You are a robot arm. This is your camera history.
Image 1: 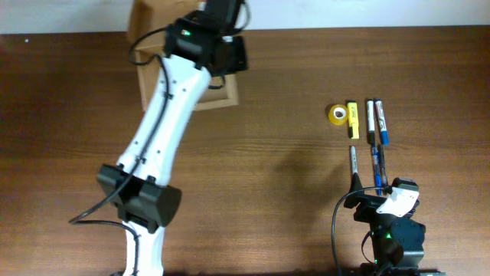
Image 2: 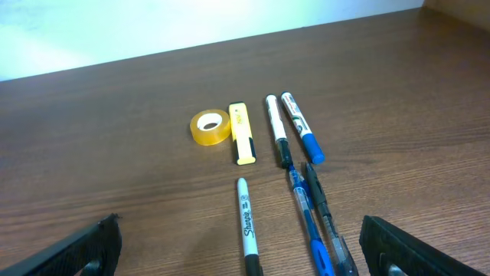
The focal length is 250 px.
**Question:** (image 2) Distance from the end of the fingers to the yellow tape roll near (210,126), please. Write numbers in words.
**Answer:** Twenty-six centimetres

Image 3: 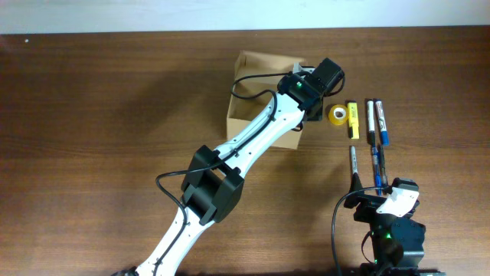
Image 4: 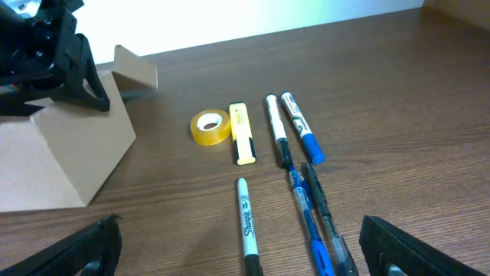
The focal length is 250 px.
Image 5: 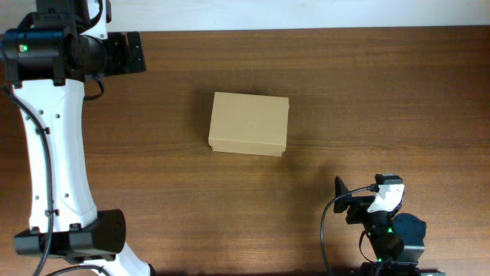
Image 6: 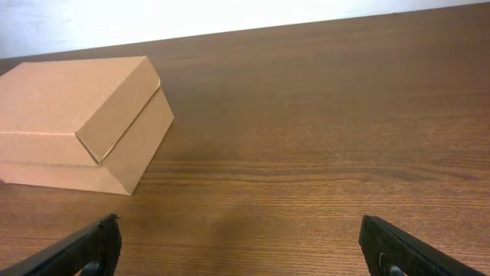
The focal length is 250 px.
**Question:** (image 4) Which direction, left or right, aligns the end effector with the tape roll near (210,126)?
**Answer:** Left

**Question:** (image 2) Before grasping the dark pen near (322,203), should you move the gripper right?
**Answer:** Yes

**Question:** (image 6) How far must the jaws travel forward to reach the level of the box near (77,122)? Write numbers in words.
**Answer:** Thirteen centimetres

